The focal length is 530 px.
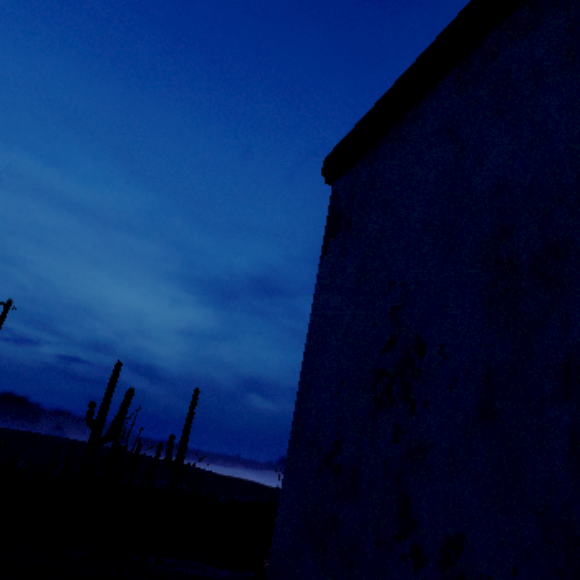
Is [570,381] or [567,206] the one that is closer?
[570,381]

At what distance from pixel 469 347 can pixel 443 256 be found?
21.3 inches

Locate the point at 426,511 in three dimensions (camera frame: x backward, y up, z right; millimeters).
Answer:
(-2195, -871, 564)

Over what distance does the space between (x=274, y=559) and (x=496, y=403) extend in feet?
6.83

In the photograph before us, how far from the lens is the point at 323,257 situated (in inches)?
162

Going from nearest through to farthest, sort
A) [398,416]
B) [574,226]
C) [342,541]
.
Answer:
[574,226] < [398,416] < [342,541]

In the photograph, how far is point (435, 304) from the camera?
2.51 m

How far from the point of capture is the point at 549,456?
5.52 feet

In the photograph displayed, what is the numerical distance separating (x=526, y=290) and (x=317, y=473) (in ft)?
5.87

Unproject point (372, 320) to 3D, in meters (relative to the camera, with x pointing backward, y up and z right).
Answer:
(-3.08, -0.16, 0.49)

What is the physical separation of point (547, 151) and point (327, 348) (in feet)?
6.50

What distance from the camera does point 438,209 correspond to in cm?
270

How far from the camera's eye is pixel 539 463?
171 centimetres

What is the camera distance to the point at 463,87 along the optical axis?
2.79m

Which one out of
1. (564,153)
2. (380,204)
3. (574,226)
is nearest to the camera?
(574,226)

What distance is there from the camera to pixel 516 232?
2.08m

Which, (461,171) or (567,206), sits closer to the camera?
(567,206)

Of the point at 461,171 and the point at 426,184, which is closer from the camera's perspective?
the point at 461,171

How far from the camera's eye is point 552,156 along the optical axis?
198cm

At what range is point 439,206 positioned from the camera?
269 cm

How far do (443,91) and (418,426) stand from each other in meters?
1.92

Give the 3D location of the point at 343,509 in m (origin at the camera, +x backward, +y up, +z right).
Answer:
(-2.82, -1.09, 0.30)

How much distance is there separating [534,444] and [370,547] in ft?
3.54
